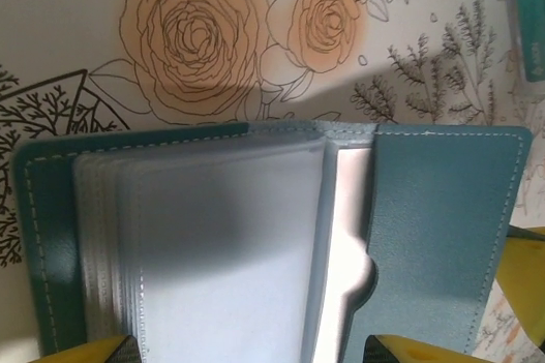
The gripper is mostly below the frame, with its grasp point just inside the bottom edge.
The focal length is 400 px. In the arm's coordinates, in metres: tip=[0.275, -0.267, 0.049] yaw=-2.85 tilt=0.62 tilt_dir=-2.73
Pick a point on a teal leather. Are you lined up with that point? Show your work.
Teal leather: pixel (446, 180)
Spot straight below the gripper: (222, 324)
Gap right in the image ≈ 0.076 m
Gap up in the image ≈ 0.026 m
Image right, in the arm's axes = (cos(yaw), sin(yaw)) = (cos(-2.85), sin(-2.85)) = (-0.958, -0.287)
Image up, in the arm's axes = (-sin(yaw), cos(yaw)) = (0.287, -0.958)
Move = gap right · image right + gap up · image up = 0.076 · (-0.958, -0.287) + 0.026 · (0.287, -0.958) = (-0.065, -0.047) m
Goal = tip + move = (0.275, -0.267) + (-0.065, -0.047) = (0.210, -0.314) m
Length of the move = √((-0.065)² + (-0.047)²) = 0.080 m
Lined up (within 0.02 m)? 0.080 ≥ 0.02, so no
